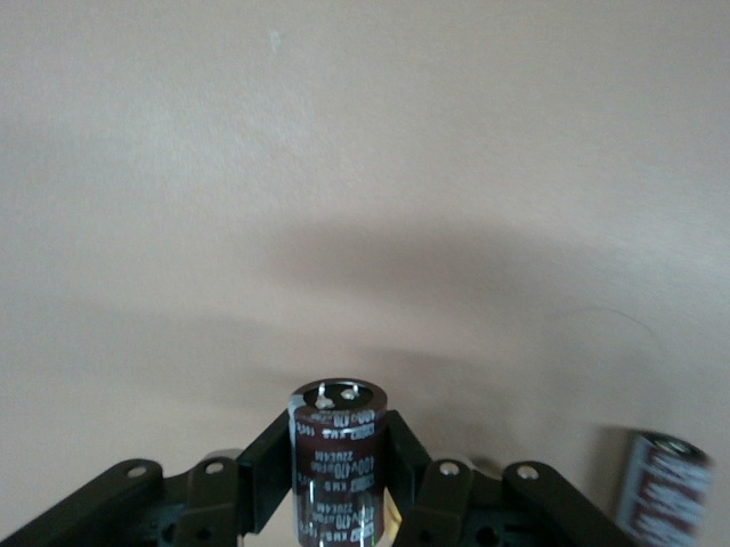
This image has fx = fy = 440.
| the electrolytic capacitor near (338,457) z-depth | 0.12 m |
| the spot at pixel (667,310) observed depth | 0.21 m |
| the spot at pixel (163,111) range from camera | 0.20 m |
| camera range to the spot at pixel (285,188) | 0.21 m |
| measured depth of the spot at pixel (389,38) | 0.20 m |
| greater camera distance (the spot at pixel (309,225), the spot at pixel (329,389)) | the spot at pixel (309,225) |
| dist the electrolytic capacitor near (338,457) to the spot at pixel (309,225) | 0.12 m |
